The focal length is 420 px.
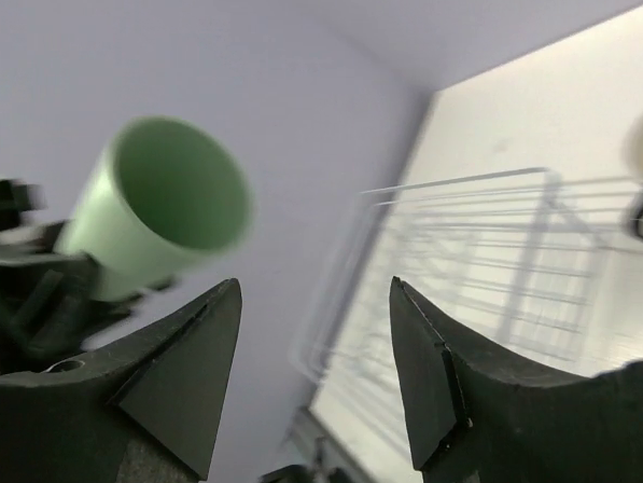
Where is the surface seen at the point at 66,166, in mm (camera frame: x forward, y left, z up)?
(668, 403, 118)

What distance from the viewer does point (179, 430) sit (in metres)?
0.091

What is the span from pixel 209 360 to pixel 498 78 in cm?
77.1

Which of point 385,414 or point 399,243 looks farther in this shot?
point 399,243

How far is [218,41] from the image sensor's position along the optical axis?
0.752 meters

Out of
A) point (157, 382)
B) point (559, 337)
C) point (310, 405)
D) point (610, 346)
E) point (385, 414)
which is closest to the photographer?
point (157, 382)

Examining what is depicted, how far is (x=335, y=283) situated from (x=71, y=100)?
0.557m

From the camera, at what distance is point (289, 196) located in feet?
2.675

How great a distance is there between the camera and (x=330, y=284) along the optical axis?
0.856m

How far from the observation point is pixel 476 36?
69.3cm

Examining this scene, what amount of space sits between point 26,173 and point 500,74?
2.593 feet

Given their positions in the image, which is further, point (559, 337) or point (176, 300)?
point (176, 300)

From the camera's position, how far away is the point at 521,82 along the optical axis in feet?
2.184

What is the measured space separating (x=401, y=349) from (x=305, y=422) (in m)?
0.742

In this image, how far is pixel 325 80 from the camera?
32.89 inches

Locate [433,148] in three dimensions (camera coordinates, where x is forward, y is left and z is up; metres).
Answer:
(0.818, -0.218, 0.182)

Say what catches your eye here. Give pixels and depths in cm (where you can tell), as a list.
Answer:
- tumbler (170, 203): 29.5 cm
- clear dish rack (481, 252)

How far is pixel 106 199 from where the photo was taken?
0.220 meters
